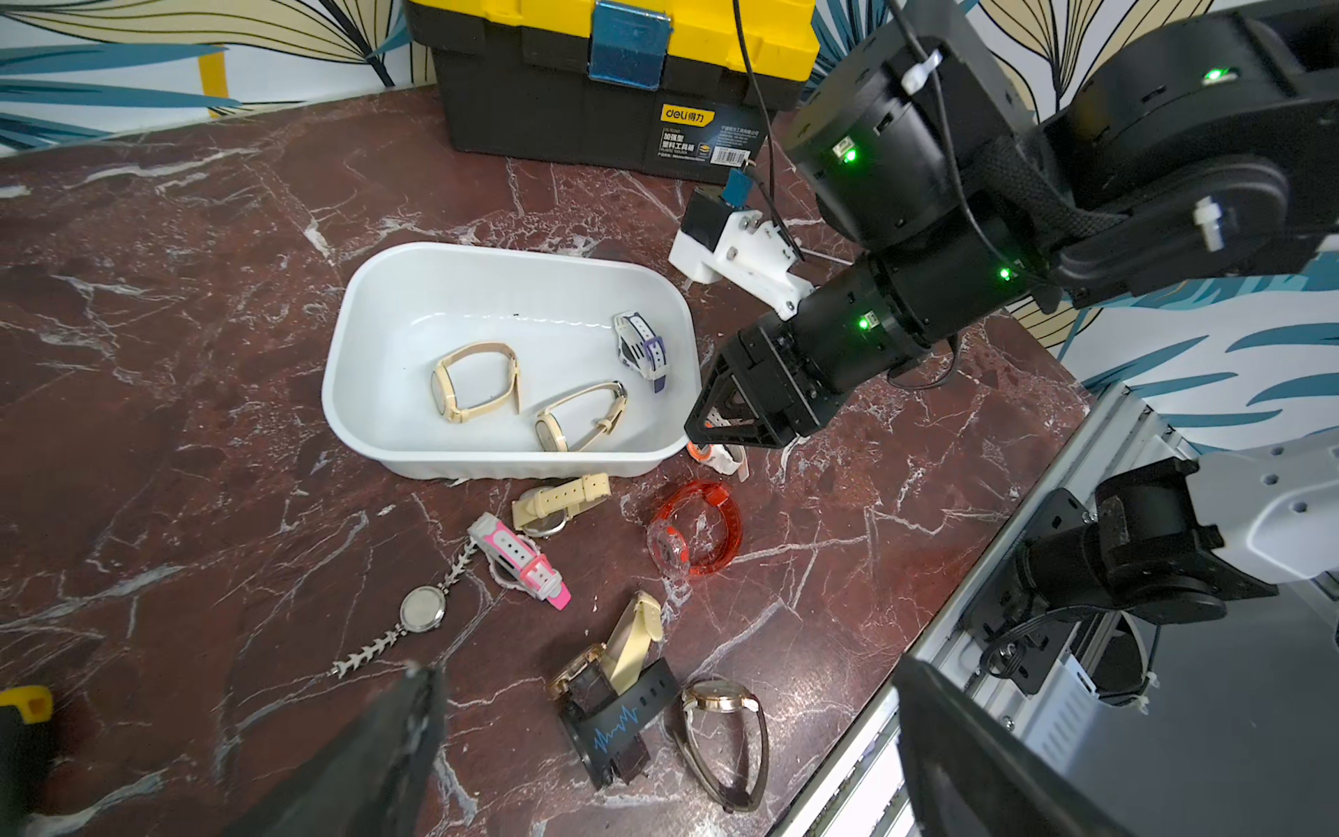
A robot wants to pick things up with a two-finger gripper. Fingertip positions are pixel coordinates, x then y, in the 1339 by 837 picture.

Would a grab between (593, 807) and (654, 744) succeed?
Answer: Yes

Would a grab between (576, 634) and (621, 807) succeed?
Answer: Yes

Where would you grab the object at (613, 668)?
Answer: [[586, 623], [660, 727]]

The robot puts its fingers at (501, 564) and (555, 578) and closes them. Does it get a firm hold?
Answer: No

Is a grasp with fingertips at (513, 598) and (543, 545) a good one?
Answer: Yes

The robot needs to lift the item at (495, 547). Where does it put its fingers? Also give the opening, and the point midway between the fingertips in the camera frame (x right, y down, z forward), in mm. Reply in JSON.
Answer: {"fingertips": [[501, 596], [540, 534]], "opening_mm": 45, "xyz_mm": [-101, 96, 323]}

